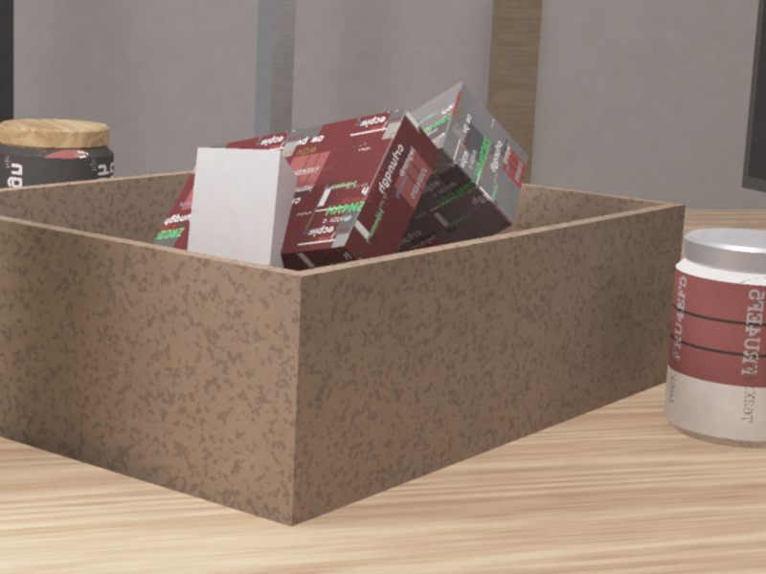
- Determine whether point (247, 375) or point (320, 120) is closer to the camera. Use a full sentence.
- Comparing how far point (247, 375) and point (320, 120) are from the camera, the nearer is point (247, 375).
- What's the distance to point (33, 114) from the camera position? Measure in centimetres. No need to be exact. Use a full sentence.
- From where the picture was taken, point (33, 114) is about 357 centimeters away.
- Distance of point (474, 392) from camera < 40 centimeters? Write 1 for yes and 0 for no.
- 0
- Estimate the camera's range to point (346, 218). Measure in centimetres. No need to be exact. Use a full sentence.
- Point (346, 218) is at a depth of 85 centimeters.
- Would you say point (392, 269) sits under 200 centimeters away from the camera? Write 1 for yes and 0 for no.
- 1
